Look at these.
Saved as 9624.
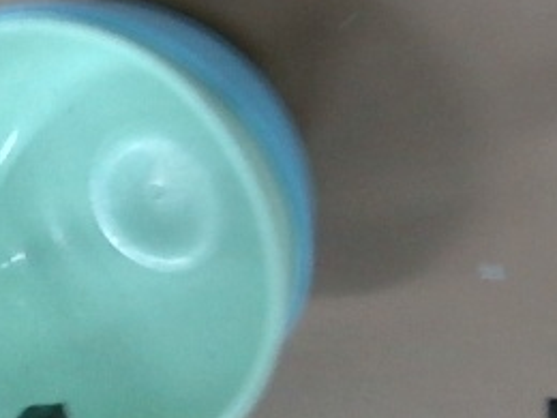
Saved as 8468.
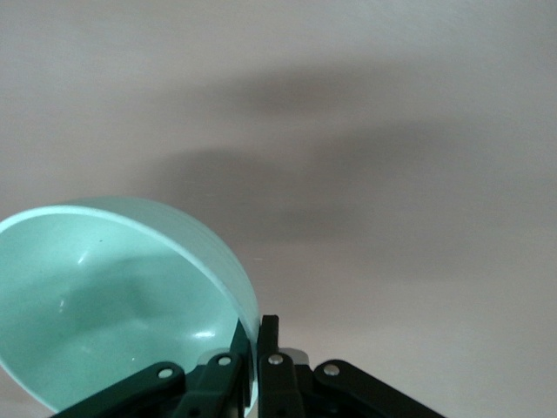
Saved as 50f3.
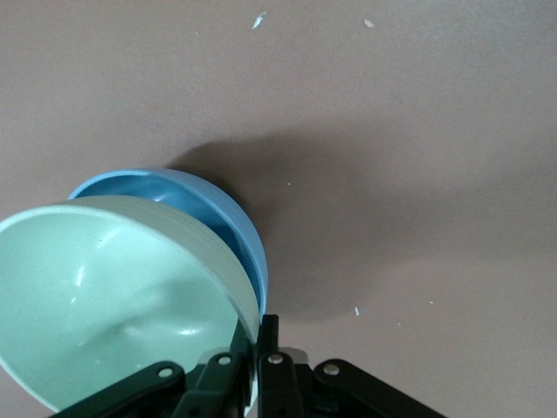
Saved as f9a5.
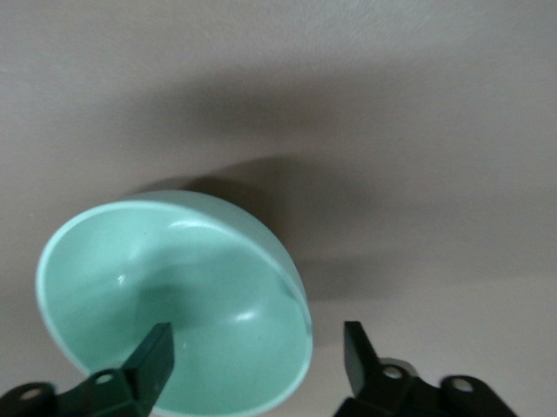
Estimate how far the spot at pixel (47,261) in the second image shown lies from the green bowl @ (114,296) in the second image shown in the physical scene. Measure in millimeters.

approx 40 millimetres

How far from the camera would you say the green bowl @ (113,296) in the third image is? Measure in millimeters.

About 185 millimetres from the camera.

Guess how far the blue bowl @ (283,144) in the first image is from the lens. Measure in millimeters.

Maybe 241 millimetres.

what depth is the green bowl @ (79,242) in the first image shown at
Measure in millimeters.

The green bowl @ (79,242) in the first image shown sits about 289 millimetres away.

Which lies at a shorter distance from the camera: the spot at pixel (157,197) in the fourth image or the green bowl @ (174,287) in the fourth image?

Pretty sure it's the spot at pixel (157,197) in the fourth image.

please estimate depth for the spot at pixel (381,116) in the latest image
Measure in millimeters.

Roughly 162 millimetres.

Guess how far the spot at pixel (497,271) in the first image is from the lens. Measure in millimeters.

Roughly 277 millimetres from the viewpoint.

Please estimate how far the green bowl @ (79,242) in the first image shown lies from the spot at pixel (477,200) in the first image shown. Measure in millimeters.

My estimate is 133 millimetres.

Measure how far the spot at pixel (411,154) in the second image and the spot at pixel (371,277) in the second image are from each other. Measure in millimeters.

Around 110 millimetres, point to point.

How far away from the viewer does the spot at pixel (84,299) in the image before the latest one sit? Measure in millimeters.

That's 177 millimetres.

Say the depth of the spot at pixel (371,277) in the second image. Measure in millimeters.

288 millimetres or so.

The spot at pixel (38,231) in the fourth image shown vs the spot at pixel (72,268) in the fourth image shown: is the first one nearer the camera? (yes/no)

no

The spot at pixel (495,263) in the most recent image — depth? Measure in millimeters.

Maybe 186 millimetres.

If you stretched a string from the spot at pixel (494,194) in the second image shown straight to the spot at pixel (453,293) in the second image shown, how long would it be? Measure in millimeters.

Somewhere around 91 millimetres.

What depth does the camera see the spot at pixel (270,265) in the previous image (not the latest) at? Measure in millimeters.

The spot at pixel (270,265) in the previous image (not the latest) sits about 228 millimetres away.

